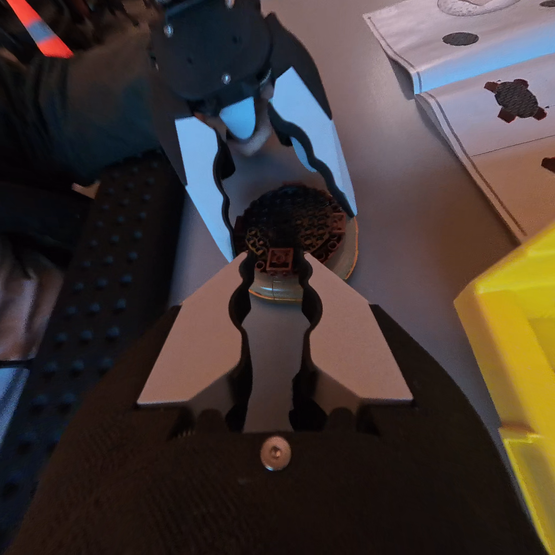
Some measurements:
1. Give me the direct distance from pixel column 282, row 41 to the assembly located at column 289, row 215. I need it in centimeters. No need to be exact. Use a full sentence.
Pixel column 282, row 41 and the assembly located at column 289, row 215 are 11 centimeters apart.
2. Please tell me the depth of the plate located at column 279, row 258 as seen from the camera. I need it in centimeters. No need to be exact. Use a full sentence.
The plate located at column 279, row 258 has a depth from the camera of 16 centimeters.
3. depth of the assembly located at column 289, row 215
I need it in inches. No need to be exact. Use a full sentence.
From the viewpoint of this photo, the assembly located at column 289, row 215 is 7 inches away.
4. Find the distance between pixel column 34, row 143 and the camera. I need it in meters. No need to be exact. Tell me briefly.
Pixel column 34, row 143 sits 0.28 meters from the camera.
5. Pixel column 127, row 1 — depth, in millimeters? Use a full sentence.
Pixel column 127, row 1 appears at a camera distance of 2584 millimeters.
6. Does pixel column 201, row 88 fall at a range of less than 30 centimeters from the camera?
Yes
